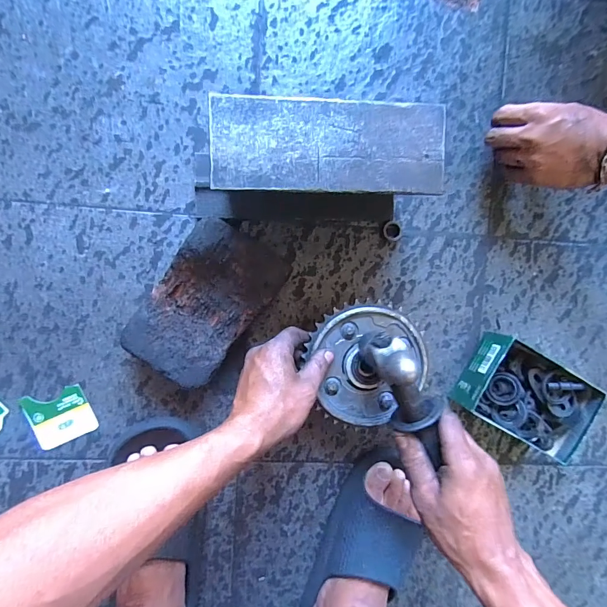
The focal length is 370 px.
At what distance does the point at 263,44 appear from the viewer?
1.417 feet

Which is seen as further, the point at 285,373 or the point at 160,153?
the point at 160,153

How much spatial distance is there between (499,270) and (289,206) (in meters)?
0.278

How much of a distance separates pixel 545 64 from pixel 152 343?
57.3cm

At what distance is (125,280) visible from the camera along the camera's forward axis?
1.438 feet

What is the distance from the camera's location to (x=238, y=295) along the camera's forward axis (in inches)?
16.22

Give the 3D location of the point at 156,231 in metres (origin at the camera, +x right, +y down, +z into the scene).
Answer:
(-0.173, -0.085, 0.437)

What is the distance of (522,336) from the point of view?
483 millimetres

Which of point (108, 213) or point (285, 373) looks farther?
point (108, 213)

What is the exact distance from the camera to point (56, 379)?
1.441ft

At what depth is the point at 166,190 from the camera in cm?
43.6

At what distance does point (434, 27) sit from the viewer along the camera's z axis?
17.51 inches

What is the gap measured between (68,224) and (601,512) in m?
0.785

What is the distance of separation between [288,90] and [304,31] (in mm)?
69

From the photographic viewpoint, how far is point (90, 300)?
1.428 feet

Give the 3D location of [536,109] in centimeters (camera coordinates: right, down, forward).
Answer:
(23.3, -19.4, 37.2)

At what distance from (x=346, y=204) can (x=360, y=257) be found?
6.7 cm

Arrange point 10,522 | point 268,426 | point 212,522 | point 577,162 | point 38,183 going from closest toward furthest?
1. point 10,522
2. point 268,426
3. point 577,162
4. point 38,183
5. point 212,522

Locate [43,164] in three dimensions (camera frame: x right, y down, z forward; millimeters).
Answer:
(-295, -158, 421)

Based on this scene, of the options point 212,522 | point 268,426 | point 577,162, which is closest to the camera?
point 268,426

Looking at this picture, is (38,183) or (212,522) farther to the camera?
(212,522)

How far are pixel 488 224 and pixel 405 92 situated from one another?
0.192 metres

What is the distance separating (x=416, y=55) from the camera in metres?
0.446
